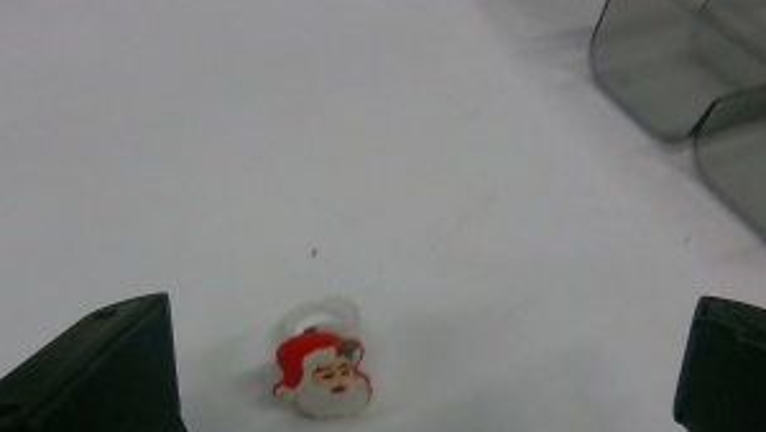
the Santa charm measured width:
1.9 cm
